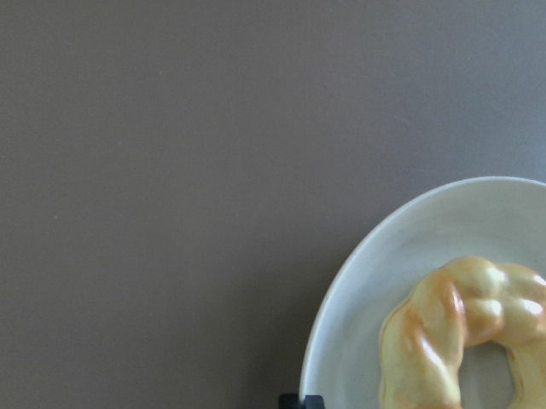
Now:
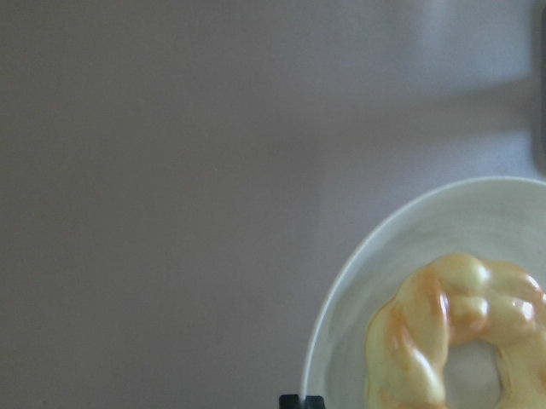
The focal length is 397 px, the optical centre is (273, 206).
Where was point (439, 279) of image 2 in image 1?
moved
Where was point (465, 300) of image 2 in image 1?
moved
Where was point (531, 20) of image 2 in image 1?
out of view
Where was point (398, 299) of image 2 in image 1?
moved
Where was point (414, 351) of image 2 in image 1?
moved
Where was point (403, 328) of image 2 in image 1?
moved
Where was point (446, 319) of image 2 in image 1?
moved
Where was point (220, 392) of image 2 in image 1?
out of view
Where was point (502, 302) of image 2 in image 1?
moved
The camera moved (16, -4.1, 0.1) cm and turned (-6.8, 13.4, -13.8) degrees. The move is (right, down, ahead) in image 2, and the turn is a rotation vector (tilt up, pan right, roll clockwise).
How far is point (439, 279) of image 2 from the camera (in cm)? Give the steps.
In image 1: it moved, so can't triangulate
Estimated depth ≈ 17.5 cm
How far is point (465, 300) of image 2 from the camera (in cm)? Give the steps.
In image 1: it moved, so can't triangulate
Estimated depth ≈ 17.4 cm
